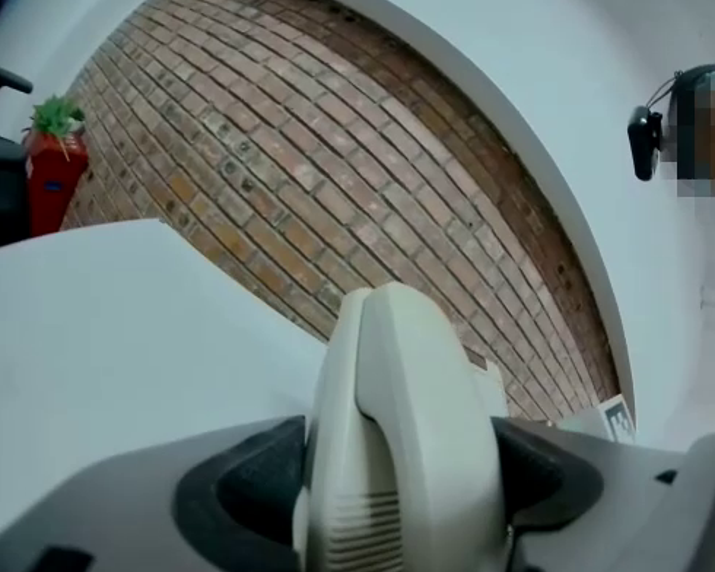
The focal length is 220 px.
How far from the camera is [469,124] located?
1.659ft

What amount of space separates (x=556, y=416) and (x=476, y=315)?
711mm

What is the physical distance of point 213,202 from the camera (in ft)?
1.682

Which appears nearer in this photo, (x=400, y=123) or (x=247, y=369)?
(x=247, y=369)

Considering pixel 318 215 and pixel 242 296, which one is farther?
pixel 318 215

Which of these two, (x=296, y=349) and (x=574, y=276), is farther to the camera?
(x=574, y=276)

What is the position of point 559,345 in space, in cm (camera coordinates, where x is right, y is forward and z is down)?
(73.1, 58.0, 20.0)

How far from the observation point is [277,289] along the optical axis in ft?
1.755

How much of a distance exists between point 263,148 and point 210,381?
54.1 cm

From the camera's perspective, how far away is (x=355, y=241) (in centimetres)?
53.2

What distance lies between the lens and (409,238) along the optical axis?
1.750 ft

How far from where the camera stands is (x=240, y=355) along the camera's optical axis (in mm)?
241

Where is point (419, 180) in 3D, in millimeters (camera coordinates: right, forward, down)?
(148, 521, -271)

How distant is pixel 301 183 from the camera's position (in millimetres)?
516

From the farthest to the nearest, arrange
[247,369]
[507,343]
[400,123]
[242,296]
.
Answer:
[507,343], [400,123], [242,296], [247,369]

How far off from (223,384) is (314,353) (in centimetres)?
16.0

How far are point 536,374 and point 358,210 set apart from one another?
0.800 m

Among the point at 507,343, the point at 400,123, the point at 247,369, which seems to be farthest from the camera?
the point at 507,343

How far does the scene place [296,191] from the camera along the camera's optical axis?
1.697 ft

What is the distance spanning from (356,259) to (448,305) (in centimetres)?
27.1

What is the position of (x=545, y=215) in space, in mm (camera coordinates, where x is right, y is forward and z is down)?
(570, 532, -242)

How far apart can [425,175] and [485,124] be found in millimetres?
267

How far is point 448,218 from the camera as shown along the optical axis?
1.743 ft
